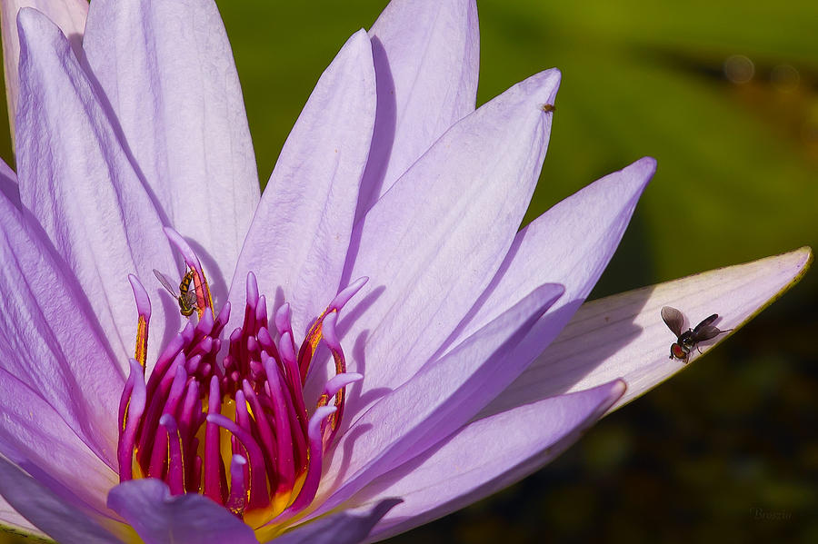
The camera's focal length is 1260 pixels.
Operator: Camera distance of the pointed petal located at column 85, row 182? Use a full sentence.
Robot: By my estimate, the pointed petal located at column 85, row 182 is 5.7 inches from the camera.
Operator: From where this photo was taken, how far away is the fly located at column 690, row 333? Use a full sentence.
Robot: The fly located at column 690, row 333 appears at a camera distance of 5.7 inches.
